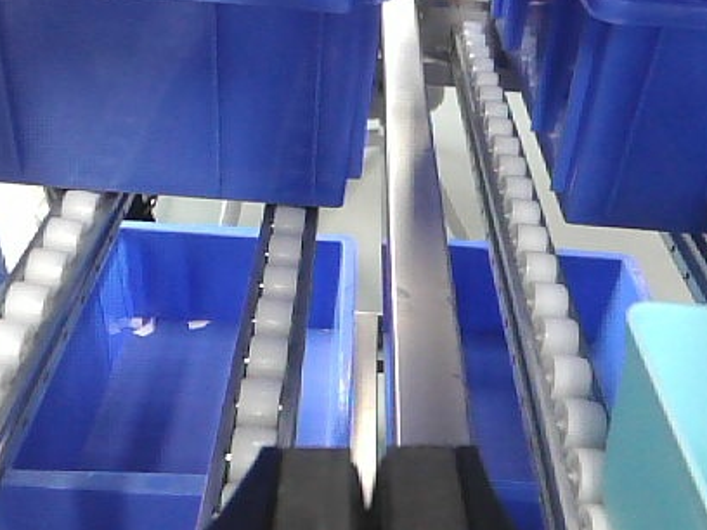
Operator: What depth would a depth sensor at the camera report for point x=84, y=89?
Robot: about 22.0 in
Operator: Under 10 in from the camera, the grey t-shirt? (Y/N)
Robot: not in the image
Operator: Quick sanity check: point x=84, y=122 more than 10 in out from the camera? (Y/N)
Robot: Y
